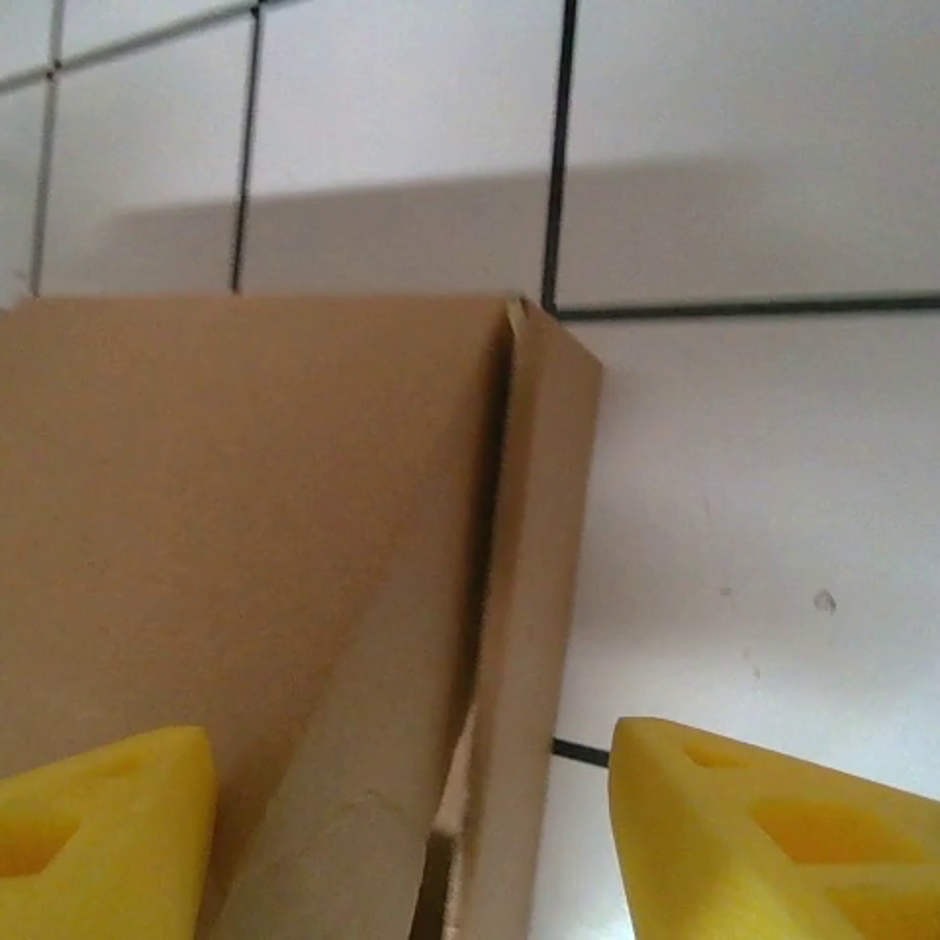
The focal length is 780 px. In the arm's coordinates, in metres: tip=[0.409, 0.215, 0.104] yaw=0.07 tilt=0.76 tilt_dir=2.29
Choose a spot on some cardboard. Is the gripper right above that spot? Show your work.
Cardboard: pixel (245, 519)
Spot straight below the gripper: (614, 671)
Error right in the image ≈ -0.037 m
Error up in the image ≈ 0.033 m
Image right, in the arm's axes = (cos(yaw), sin(yaw)) = (cos(0.07), sin(0.07)) = (0.998, 0.070)
Image up, in the arm's axes = (-sin(yaw), cos(yaw)) = (-0.070, 0.998)
Move = error right × image right + error up × image up = -0.037 × (0.998, 0.070) + 0.033 × (-0.070, 0.998) = (-0.039, 0.030) m
New position = tip + move = (0.409, 0.215) + (-0.039, 0.030) = (0.370, 0.245) m
Length of the move = √((-0.039)² + 0.030²) = 0.049 m
Lined up (within 0.02 m)? 0.049 ≥ 0.02, so no
